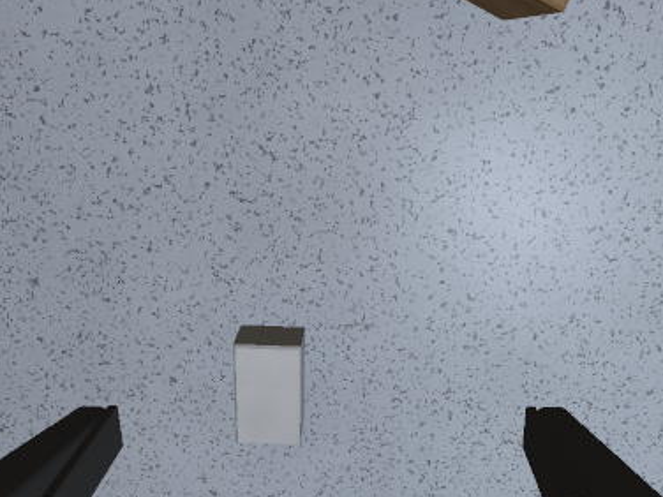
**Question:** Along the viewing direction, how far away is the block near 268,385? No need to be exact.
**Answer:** 26 centimeters

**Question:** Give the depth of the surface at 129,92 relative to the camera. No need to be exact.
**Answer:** 24 centimeters

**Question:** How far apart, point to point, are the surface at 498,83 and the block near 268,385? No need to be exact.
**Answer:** 15 centimeters

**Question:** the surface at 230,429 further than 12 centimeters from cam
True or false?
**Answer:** true

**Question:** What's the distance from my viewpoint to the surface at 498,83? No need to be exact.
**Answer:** 23 centimeters

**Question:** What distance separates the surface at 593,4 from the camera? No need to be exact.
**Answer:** 22 centimeters

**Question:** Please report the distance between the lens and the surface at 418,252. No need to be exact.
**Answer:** 26 centimeters

